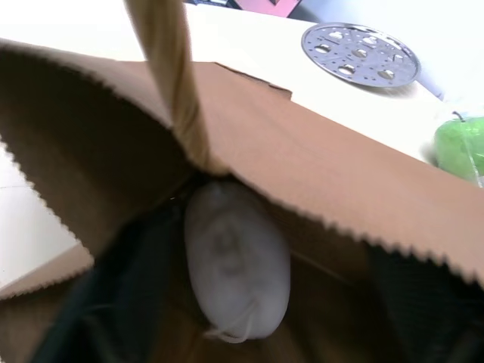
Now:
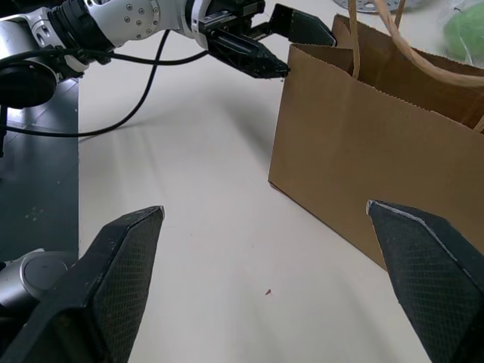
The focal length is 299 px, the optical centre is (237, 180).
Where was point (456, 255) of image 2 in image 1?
on the gripper
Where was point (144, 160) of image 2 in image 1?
out of view
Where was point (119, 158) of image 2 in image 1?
out of view
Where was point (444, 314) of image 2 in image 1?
on the gripper
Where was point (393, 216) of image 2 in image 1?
on the gripper
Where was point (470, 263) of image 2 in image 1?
on the gripper
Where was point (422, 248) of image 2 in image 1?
on the gripper
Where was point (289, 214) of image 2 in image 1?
out of view
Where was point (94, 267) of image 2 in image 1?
on the gripper
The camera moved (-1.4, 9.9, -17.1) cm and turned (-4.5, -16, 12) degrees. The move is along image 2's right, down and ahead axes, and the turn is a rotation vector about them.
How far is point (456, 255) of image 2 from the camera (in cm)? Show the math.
In image 1: it moves with the camera, so can't triangulate
Depth by eye ~ 6.3 cm
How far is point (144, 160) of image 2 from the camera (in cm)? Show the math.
In image 1: out of view, so can't triangulate
Depth by eye ~ 38.1 cm
